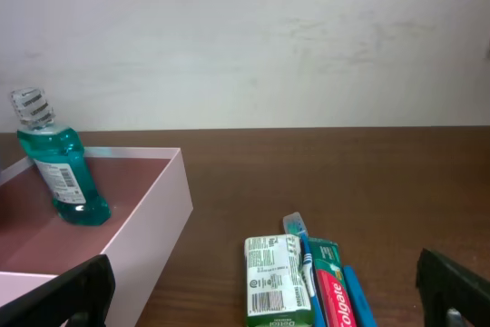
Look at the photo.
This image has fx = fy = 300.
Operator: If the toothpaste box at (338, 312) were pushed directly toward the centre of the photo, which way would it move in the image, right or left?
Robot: Left.
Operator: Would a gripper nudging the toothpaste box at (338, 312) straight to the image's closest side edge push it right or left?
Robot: Right.
